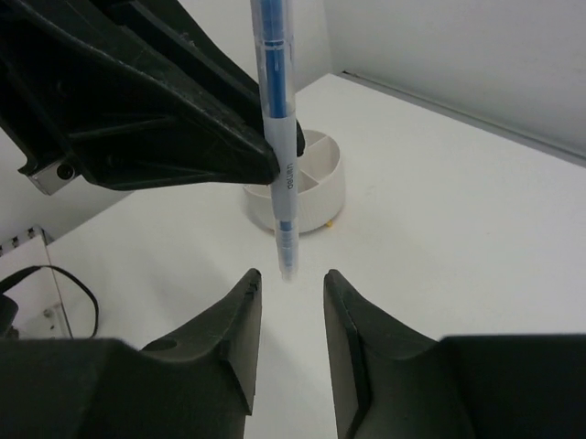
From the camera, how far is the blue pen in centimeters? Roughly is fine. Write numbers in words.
Eight centimetres.

